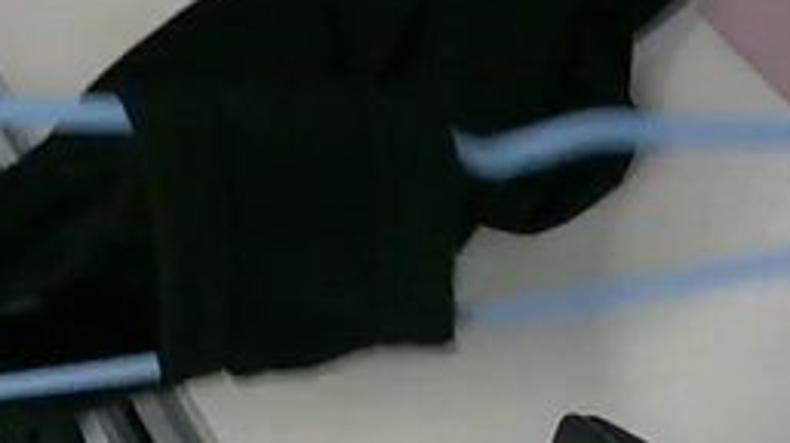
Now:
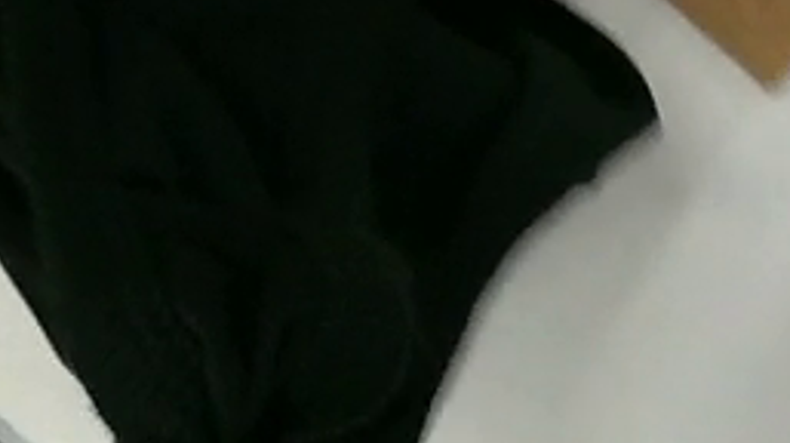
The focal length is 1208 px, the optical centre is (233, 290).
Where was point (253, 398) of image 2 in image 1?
moved
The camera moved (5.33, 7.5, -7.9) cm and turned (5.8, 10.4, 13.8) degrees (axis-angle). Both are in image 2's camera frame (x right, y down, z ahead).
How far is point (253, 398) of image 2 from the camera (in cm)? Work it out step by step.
Same point in image 1: it moved, so can't triangulate
Depth by eye ≈ 14.6 cm
